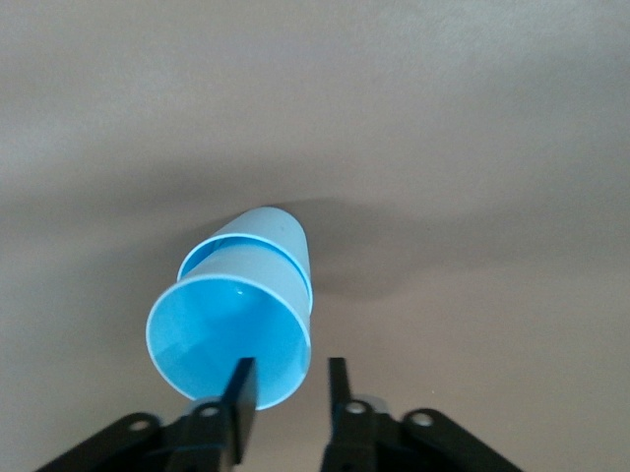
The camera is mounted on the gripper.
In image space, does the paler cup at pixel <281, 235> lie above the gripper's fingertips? Yes.
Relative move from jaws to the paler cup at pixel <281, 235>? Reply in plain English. 0.9 centimeters to the left, 5.4 centimeters up and 6.0 centimeters forward from the fingertips.
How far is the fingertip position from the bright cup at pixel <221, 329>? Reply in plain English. Looks like 7.8 centimeters.
